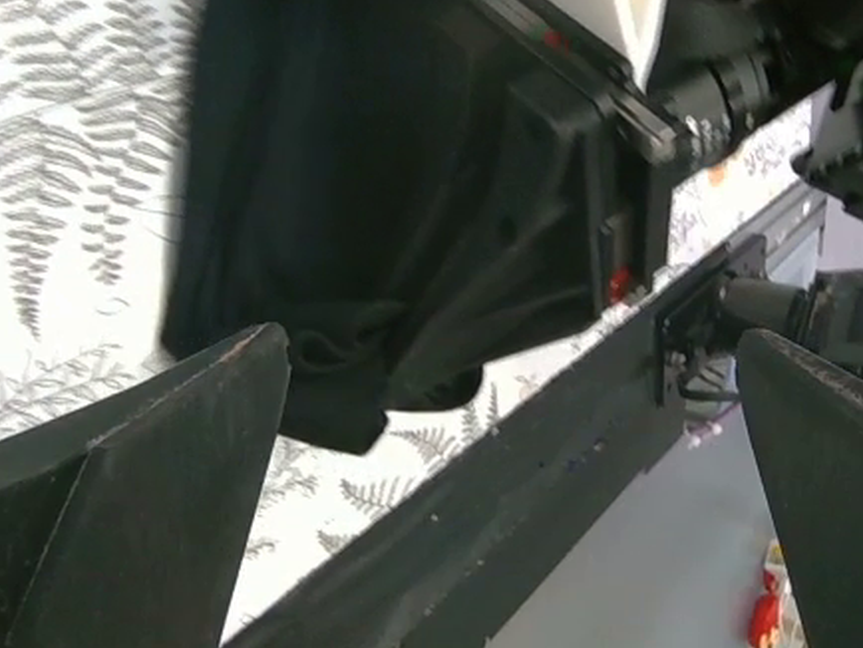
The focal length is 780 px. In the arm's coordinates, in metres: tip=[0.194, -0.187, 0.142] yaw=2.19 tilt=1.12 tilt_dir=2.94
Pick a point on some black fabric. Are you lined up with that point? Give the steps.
Black fabric: pixel (327, 98)
Going straight down, the gripper lands at: (140, 259)
Error right in the picture ≈ 0.055 m
Error up in the picture ≈ 0.044 m
Picture right, in the arm's axes = (cos(yaw), sin(yaw)) = (cos(2.19), sin(2.19)) = (-0.580, 0.814)
Picture up, in the arm's axes = (-sin(yaw), cos(yaw)) = (-0.814, -0.580)
Move = error right * picture right + error up * picture up = 0.055 * (-0.580, 0.814) + 0.044 * (-0.814, -0.580) = (-0.068, 0.019) m
Target = tip + move = (0.194, -0.187) + (-0.068, 0.019) = (0.126, -0.168) m
Length of the move = sqrt((-0.068)^2 + 0.019^2) = 0.071 m
Lined up (within 0.02 m)? 0.071 >= 0.02, so no
